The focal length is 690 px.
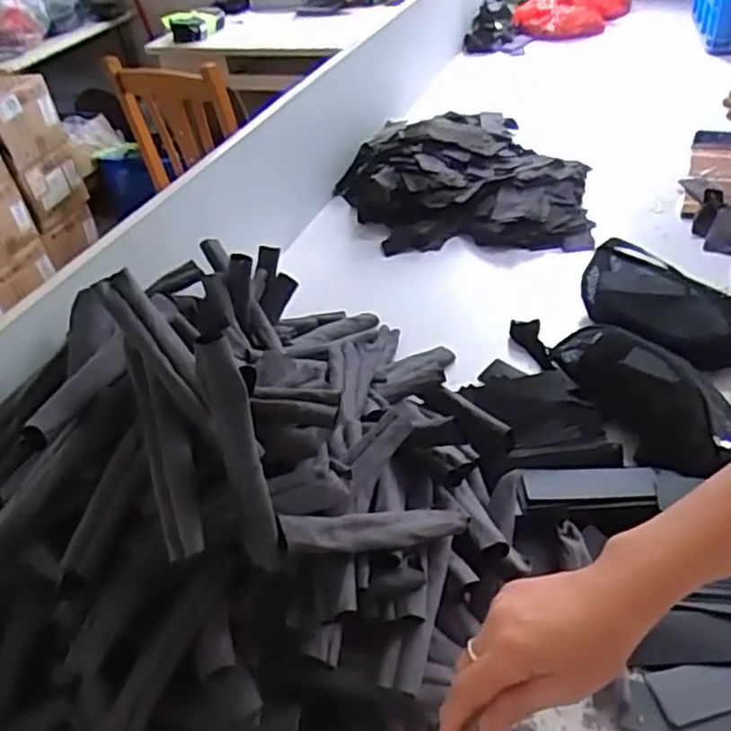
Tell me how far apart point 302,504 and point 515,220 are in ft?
2.843

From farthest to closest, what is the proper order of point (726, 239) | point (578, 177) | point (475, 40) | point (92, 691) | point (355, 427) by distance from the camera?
point (475, 40), point (578, 177), point (726, 239), point (355, 427), point (92, 691)

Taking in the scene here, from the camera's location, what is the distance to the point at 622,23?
2217 millimetres

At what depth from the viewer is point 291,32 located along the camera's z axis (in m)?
2.582

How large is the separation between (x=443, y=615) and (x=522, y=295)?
723 mm

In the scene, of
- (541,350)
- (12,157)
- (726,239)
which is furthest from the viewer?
(12,157)

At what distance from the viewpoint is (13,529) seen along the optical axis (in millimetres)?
574

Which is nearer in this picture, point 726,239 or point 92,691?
point 92,691

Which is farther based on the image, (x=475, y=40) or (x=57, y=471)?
(x=475, y=40)

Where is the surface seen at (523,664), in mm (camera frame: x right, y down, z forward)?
(93, 176, 406)

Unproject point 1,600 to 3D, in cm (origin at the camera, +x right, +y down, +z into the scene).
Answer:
(-31.9, 20.6, 60.4)

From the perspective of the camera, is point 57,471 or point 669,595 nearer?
point 669,595

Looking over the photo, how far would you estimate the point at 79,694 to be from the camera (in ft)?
1.816

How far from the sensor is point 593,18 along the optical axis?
216.3cm

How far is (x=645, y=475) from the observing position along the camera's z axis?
0.790 m

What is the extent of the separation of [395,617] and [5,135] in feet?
7.983

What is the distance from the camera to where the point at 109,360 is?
590 mm

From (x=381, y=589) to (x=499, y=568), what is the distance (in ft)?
0.424

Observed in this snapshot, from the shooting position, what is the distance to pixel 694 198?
1.293 meters

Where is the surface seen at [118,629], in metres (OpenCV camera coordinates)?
(-0.191, 0.205, 0.534)

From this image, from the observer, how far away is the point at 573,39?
2.143 metres

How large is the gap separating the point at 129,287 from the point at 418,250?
0.815 meters

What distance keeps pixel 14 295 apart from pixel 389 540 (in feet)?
7.892
